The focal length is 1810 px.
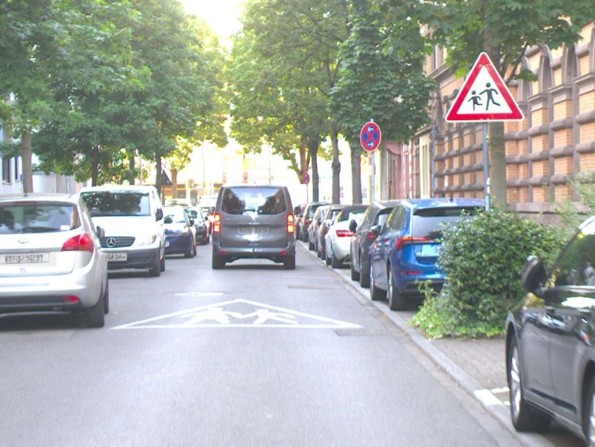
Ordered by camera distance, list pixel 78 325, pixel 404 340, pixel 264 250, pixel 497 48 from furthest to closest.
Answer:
pixel 264 250
pixel 78 325
pixel 497 48
pixel 404 340

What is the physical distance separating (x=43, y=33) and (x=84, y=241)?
10.3ft

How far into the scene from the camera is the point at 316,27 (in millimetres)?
54360

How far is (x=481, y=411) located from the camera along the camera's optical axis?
13261mm

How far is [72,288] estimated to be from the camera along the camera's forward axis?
20.8m

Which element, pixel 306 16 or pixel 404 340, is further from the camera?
pixel 306 16

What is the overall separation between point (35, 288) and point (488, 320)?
17.5 feet

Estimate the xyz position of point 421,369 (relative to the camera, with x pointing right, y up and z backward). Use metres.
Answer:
(1.13, -1.32, -16.42)

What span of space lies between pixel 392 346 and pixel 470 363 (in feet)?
7.90

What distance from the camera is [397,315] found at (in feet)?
79.0

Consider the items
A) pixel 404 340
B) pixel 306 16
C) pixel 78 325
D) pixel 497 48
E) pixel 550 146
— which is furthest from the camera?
pixel 306 16

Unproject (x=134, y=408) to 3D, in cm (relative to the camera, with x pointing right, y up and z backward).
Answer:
(-120, -135, -1329)

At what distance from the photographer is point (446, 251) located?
23.2 m

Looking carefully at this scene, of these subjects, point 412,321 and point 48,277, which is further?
point 412,321

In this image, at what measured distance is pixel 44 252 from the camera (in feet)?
68.2

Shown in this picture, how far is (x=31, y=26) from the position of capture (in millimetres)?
23092

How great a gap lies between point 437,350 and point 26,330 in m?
6.04

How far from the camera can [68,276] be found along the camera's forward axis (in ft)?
68.2

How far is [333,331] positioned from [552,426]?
32.5 feet

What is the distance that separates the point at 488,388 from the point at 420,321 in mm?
7985

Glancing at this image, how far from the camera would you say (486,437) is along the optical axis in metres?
11.7

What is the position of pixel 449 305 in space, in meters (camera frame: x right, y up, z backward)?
(1.75, -0.93, -20.81)

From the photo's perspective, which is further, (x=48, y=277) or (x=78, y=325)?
(x=78, y=325)
